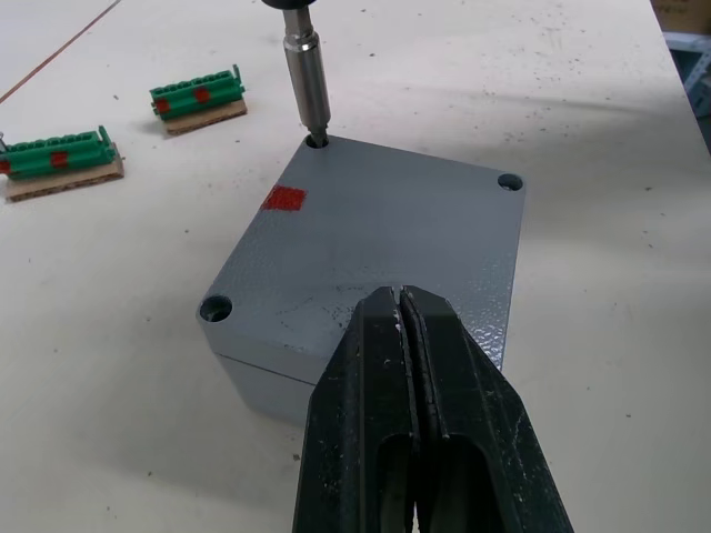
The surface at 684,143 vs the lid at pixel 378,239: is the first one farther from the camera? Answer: yes
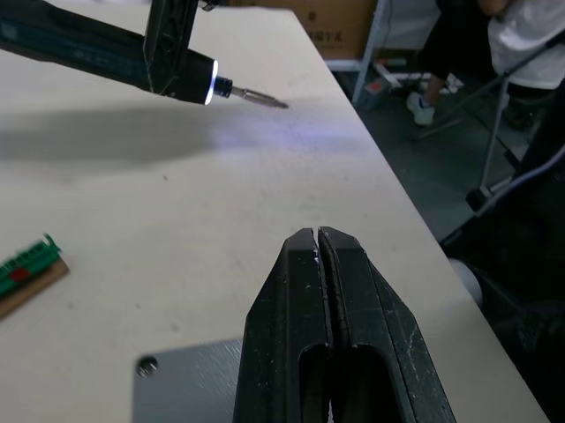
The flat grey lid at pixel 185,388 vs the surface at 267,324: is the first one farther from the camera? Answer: yes
